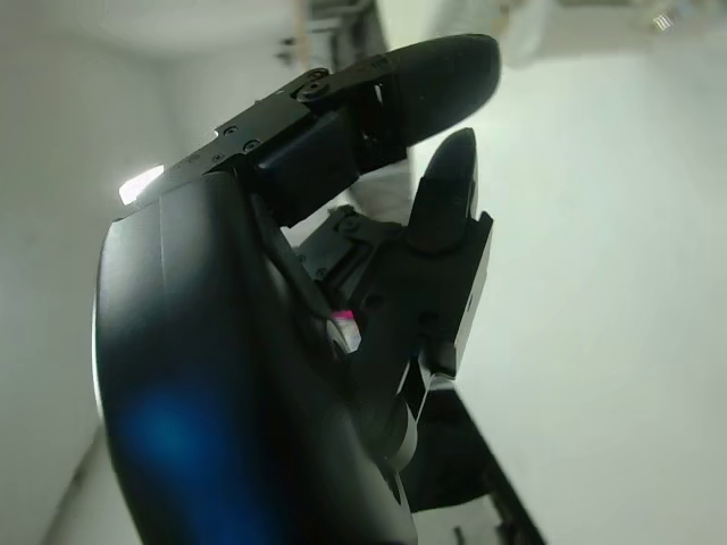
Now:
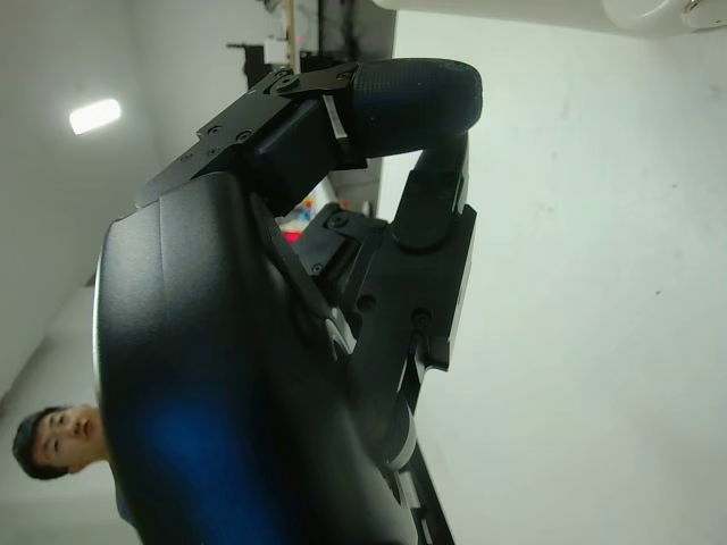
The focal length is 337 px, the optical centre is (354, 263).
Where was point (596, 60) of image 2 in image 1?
[592, 80]
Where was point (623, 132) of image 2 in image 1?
[626, 138]
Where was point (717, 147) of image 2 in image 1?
[709, 141]
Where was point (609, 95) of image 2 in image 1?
[608, 108]
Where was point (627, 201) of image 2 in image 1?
[642, 197]
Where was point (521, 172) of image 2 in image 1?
[542, 182]
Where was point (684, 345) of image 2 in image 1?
[716, 319]
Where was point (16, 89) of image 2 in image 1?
[72, 168]
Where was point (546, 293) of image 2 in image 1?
[585, 290]
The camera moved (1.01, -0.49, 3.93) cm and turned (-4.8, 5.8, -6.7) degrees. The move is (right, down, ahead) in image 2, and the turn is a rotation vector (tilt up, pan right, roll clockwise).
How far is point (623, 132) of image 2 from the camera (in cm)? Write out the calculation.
Same point in image 1: (626, 138)
Lens distortion: small
With the camera's turn undone = (626, 138) rotated by (4.8, -5.8, 6.7) degrees = (594, 145)
Shift in x = 594 - 623 = -29 px
Pixels from centre = 594 - 354 = 240 px
Depth = (focal length * move right - pixels from centre * move ahead) / shift = (337 * 1.01 - 240 * 3.93) / (-29) = (340.37 - 943.2) / (-29) = -602.83 / (-29) = 20.8 cm
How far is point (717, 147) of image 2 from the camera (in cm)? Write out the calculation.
Same point in image 1: (709, 141)
Lens distortion: too large to triangulate
Estimated depth ~ 16.4 cm
